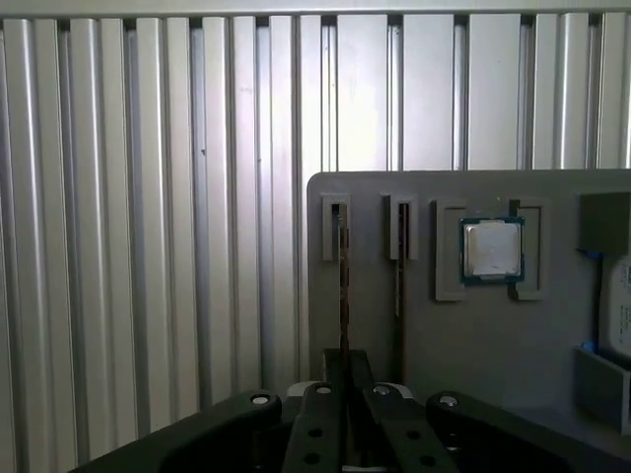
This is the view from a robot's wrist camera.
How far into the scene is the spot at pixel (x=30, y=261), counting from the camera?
Looks like 24.0 centimetres.

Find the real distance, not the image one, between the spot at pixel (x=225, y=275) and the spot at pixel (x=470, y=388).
Straight line: 16.4 centimetres.

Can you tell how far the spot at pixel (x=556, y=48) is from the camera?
It's about 22.9 centimetres away.

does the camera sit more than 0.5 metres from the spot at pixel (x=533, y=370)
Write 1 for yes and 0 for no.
0

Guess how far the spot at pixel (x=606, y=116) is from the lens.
The camera is 23.1 centimetres from the spot at pixel (x=606, y=116).

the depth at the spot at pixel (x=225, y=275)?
About 23.9 centimetres.

